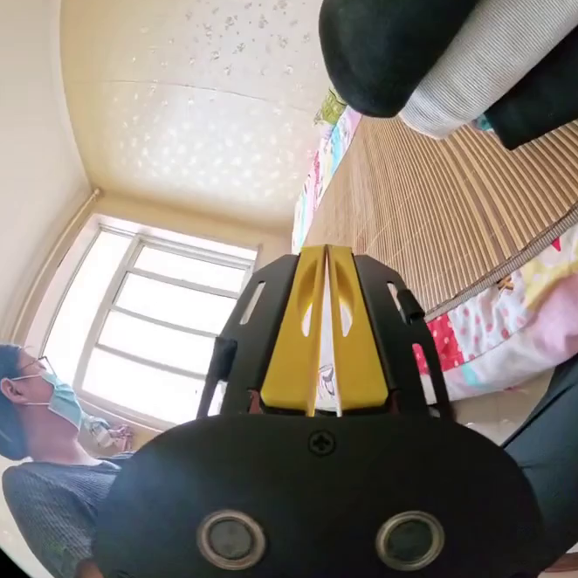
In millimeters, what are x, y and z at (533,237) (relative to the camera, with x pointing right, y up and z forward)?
(227, 40, 150)

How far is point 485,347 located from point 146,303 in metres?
2.459

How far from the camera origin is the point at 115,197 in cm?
220.2

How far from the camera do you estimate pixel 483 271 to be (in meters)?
0.213

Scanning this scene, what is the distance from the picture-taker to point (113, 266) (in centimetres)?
215.7

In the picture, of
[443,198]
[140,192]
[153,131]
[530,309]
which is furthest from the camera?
[140,192]

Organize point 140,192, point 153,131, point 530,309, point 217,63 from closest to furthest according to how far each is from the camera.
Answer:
point 530,309 < point 217,63 < point 153,131 < point 140,192

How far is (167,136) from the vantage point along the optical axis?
1.604 m

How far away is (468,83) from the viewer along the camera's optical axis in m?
0.090

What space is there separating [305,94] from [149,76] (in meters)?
1.144

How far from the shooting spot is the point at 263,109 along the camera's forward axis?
4.475 ft

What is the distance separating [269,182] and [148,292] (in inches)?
60.15

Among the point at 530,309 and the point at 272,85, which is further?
the point at 272,85

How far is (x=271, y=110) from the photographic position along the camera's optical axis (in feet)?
4.475

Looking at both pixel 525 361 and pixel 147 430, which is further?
pixel 147 430

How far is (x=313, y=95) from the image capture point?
1.233 m

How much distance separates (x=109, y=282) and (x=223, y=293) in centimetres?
118.5

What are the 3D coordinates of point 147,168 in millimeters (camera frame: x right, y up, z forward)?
(-1368, 1060, 1906)

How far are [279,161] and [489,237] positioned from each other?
71.87 inches

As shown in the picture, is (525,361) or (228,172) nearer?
(525,361)

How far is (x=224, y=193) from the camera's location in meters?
2.106

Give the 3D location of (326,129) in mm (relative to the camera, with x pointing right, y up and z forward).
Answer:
(204, 942, 1235)

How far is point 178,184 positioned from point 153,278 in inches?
36.43
